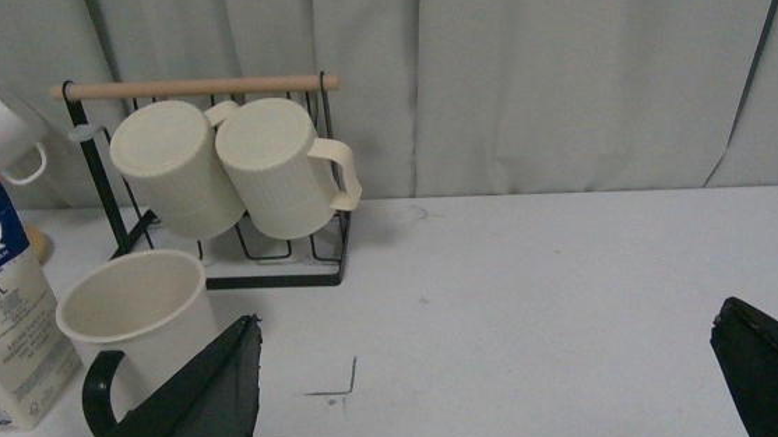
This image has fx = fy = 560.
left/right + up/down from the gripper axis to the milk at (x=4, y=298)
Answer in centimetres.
27.8 cm to the left, 16.8 cm down

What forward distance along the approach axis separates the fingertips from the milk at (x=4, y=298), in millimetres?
~199 mm

